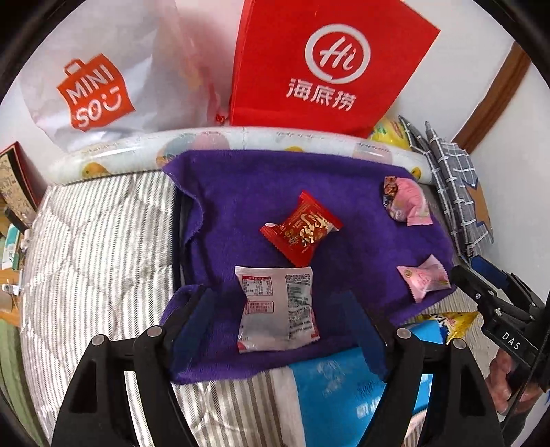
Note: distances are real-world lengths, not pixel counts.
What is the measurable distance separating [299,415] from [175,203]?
188 mm

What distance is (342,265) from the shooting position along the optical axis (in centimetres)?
21.4

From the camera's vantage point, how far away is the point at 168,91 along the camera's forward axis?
0.164 meters

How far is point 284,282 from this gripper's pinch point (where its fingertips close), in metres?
0.040

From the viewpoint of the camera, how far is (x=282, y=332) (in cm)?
15.1

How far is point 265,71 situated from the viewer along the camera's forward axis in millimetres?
194

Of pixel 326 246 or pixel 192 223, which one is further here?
pixel 326 246

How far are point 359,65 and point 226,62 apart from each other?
201 millimetres

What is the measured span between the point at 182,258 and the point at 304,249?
0.108 meters

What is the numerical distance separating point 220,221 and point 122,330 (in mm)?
144

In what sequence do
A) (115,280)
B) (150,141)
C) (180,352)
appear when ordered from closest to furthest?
(180,352) → (115,280) → (150,141)

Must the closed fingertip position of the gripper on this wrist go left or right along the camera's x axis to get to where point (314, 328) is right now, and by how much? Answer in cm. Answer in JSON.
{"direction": "right", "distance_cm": 2.9}

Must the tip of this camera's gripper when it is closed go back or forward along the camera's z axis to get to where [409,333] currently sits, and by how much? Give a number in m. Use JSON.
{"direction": "back", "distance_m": 0.062}

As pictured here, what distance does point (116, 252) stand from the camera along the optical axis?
165 mm

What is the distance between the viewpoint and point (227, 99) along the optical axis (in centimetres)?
29.3

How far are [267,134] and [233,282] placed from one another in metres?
0.165

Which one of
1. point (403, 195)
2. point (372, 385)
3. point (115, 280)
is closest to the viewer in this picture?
point (372, 385)

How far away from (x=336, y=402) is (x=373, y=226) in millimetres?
212

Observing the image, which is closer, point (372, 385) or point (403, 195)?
point (372, 385)

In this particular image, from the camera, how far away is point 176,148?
0.193 m

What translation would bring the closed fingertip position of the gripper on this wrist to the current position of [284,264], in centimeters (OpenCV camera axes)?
(0.5, -0.6, 6.7)

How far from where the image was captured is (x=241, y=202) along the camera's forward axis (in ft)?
0.720

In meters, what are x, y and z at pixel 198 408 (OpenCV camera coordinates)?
(-0.067, 0.144, 0.121)

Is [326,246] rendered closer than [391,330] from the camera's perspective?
No

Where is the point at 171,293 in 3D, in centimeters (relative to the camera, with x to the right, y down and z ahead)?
(-9.6, 5.2, 16.5)

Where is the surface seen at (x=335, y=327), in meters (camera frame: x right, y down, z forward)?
(0.051, 0.085, 0.175)

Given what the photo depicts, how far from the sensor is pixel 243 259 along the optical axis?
19.2 cm
